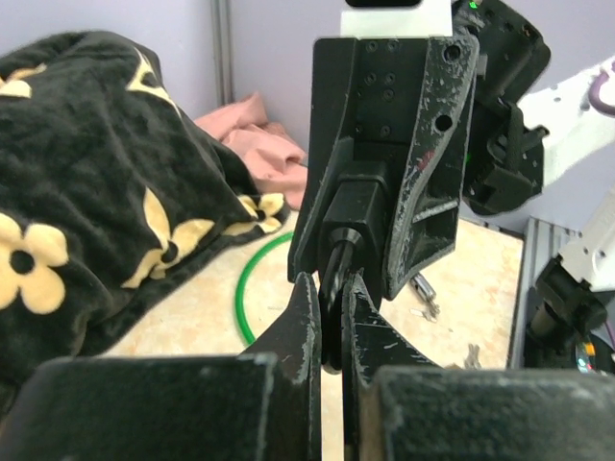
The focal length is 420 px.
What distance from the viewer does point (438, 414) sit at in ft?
0.104

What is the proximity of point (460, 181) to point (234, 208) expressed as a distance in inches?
20.16

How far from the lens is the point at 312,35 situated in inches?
32.49

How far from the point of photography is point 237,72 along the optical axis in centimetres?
95.8

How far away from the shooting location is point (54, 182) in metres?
0.463

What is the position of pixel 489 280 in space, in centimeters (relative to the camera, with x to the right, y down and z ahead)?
(30.9, 8.6, 68.4)

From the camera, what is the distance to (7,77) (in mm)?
551

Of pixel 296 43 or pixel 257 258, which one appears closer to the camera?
pixel 257 258

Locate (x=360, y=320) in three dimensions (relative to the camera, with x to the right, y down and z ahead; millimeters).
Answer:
(13, 22, 101)

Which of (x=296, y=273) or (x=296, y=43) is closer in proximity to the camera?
(x=296, y=273)

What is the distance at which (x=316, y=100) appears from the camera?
19.8cm

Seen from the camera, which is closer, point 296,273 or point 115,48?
point 296,273

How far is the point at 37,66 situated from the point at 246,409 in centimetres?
68.4

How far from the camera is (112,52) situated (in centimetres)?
59.1

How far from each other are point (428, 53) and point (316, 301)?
0.126 metres

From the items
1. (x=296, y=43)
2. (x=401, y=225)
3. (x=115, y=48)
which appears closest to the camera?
(x=401, y=225)

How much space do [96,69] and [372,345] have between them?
598 mm

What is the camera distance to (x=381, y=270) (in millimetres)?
150

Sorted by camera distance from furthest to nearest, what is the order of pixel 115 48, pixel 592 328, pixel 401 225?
pixel 115 48 → pixel 592 328 → pixel 401 225

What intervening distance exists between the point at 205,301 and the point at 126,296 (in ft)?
0.354

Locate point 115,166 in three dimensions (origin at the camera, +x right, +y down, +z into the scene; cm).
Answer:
(-23.1, -7.7, 51.6)

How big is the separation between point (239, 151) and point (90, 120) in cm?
29.5

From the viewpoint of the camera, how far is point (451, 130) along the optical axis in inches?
6.77
